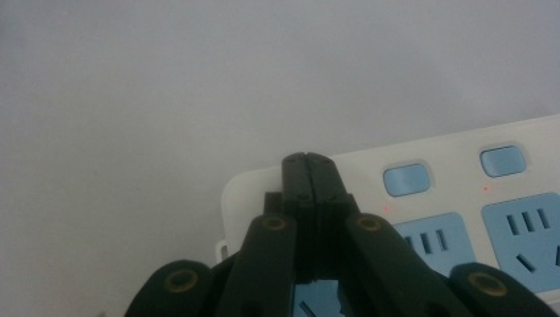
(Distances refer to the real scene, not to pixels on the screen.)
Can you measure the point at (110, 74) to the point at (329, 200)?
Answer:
5.5 in
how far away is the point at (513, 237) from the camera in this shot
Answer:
4.3 in
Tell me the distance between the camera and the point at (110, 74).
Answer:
6.0 in
